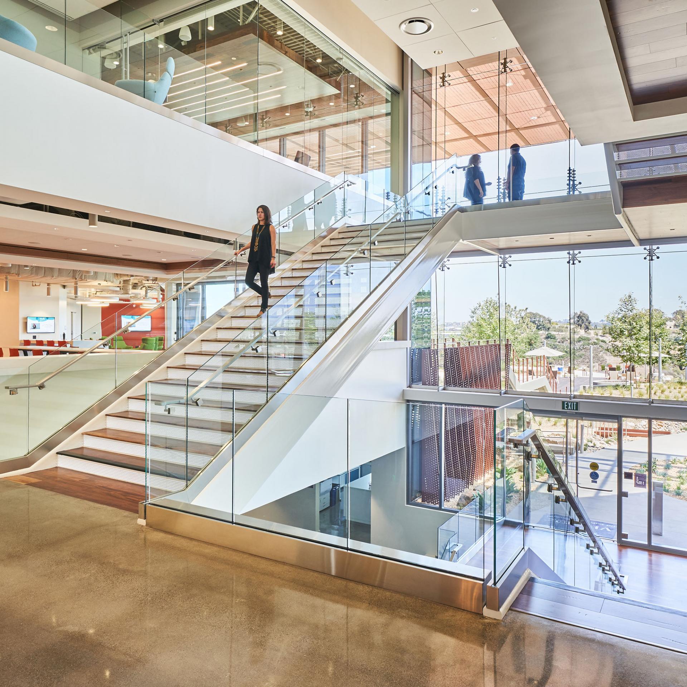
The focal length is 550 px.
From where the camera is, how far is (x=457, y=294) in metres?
13.4

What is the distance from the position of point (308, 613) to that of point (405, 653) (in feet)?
2.01

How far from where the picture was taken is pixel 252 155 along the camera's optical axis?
31.8 feet

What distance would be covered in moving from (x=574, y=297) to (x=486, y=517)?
392 inches

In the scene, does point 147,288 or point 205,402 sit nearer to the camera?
point 205,402

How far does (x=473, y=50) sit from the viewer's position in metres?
4.93

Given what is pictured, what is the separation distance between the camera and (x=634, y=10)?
2549 millimetres

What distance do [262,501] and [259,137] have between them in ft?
22.1

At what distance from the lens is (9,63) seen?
611 cm

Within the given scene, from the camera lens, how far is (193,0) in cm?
995

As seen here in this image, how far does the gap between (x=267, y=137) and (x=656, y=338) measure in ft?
28.5

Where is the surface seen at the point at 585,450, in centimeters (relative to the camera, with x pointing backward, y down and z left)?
(-1161, 224, -507)

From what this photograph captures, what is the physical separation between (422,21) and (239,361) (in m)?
3.41

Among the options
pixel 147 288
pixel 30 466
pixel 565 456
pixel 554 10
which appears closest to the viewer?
pixel 554 10

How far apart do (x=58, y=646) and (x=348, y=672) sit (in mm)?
1401

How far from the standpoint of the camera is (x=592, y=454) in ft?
37.8

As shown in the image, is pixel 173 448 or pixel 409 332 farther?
pixel 409 332

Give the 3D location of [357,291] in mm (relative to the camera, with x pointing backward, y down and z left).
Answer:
(-7570, -711, -188)

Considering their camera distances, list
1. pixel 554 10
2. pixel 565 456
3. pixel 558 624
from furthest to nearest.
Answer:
1. pixel 565 456
2. pixel 558 624
3. pixel 554 10

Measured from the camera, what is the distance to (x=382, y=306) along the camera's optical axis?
8.12 metres

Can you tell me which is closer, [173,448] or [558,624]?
[558,624]

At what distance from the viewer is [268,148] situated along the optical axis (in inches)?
402

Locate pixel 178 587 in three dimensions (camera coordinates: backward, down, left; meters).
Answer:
(-3.29, 1.45, 0.98)
